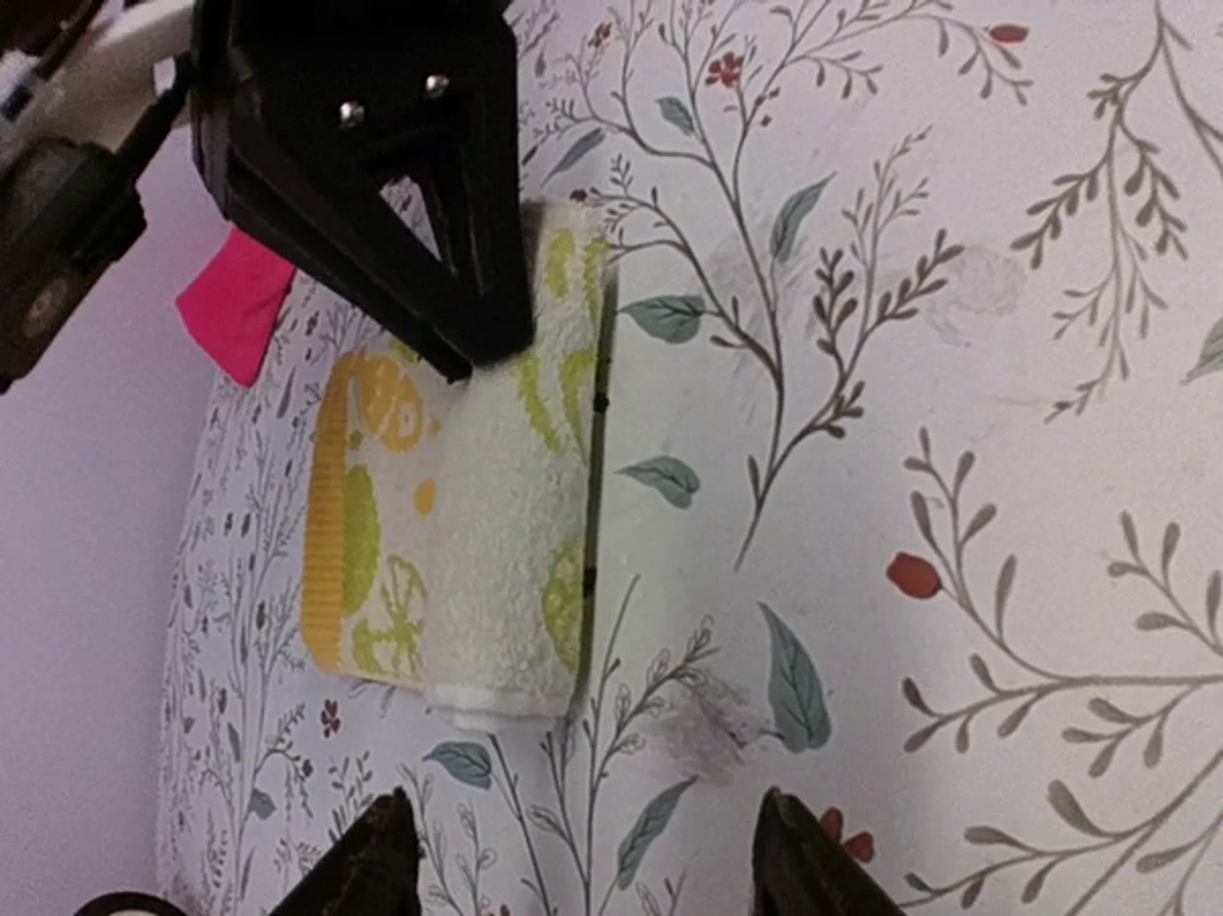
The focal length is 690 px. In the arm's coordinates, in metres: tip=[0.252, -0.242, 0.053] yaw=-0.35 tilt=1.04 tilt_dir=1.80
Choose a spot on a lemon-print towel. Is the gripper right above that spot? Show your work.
Lemon-print towel: at (447, 537)
Going straight down, the gripper lands at: (756, 795)
Gap right in the picture ≈ -0.055 m
Gap up in the picture ≈ 0.059 m
Picture right, in the arm's axes = (cos(yaw), sin(yaw)) = (cos(-0.35), sin(-0.35)) = (0.939, -0.343)
Picture up, in the arm's axes = (-sin(yaw), cos(yaw)) = (0.343, 0.939)
Move = gap right * picture right + gap up * picture up = -0.055 * (0.939, -0.343) + 0.059 * (0.343, 0.939) = (-0.031, 0.074) m
New position = tip + move = (0.252, -0.242) + (-0.031, 0.074) = (0.221, -0.168) m
Distance to move = sqrt((-0.031)^2 + 0.074^2) = 0.080 m
Lined up (within 0.02 m)? 0.080 >= 0.02, so no
